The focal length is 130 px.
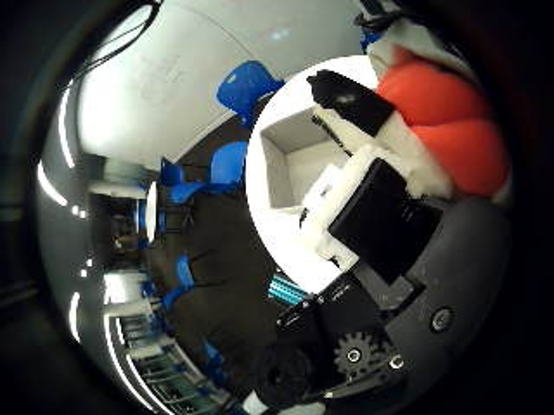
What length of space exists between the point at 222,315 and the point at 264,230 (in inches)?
90.28

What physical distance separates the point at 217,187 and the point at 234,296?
1.631 meters

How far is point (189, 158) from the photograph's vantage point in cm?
266.4

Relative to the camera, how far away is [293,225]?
0.423 m

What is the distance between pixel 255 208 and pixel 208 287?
224.3 centimetres

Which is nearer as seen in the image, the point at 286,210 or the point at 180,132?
the point at 286,210

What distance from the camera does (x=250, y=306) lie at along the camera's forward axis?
1.445 meters

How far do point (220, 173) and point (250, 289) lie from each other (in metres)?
1.437

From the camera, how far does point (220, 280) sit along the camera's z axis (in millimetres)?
1730

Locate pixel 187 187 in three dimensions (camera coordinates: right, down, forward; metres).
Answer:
(-0.588, -0.117, 0.775)

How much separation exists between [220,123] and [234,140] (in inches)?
30.98

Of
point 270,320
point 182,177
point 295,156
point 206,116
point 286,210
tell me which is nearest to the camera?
point 286,210

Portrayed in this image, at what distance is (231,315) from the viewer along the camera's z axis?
5.184 feet

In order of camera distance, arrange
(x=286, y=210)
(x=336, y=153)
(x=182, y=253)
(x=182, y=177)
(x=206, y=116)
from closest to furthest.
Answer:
(x=286, y=210) → (x=336, y=153) → (x=182, y=177) → (x=206, y=116) → (x=182, y=253)

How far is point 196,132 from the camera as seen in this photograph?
2.255m

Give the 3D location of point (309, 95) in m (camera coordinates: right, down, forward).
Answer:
(0.145, -0.465, 0.441)

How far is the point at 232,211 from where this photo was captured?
175.3 cm

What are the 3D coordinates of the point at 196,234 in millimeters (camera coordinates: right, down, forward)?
(-1451, 547, 2156)

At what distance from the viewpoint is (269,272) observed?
4.563 ft

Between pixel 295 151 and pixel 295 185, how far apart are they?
12.7 cm

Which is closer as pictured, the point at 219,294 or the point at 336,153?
the point at 336,153

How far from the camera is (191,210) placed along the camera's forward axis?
89.40 inches

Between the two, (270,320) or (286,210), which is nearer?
(286,210)
